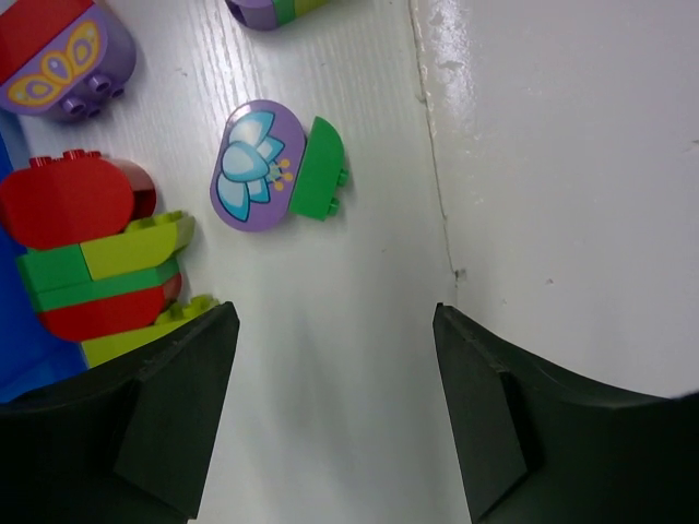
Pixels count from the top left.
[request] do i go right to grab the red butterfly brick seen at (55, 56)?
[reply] no
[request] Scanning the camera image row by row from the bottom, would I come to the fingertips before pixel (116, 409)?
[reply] no
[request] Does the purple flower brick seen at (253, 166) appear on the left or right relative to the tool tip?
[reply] left
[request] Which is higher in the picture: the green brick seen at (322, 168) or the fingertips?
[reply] the green brick seen at (322, 168)
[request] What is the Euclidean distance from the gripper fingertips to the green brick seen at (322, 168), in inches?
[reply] around 3 in
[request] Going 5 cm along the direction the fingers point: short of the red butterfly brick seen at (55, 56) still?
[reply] yes
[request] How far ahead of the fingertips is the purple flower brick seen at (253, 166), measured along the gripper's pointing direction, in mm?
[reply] around 85 mm
